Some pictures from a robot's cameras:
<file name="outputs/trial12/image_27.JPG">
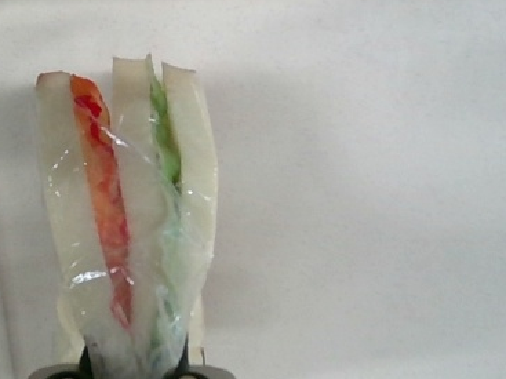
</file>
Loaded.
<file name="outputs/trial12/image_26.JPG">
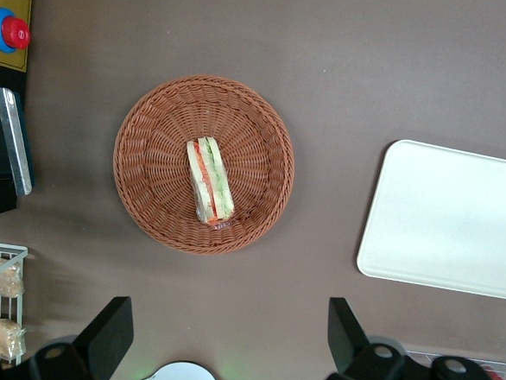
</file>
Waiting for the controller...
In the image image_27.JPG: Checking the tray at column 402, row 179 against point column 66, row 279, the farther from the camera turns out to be the tray at column 402, row 179.
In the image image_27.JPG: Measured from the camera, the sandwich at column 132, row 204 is 13.5 centimeters away.
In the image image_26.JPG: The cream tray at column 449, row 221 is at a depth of 62.3 centimeters.
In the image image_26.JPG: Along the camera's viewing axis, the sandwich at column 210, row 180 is 51.4 centimeters out.
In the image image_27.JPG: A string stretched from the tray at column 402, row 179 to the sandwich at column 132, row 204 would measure 13.0 centimeters.
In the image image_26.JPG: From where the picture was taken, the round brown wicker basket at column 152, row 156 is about 58.2 centimeters away.
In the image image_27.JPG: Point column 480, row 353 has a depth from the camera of 25.8 centimeters.
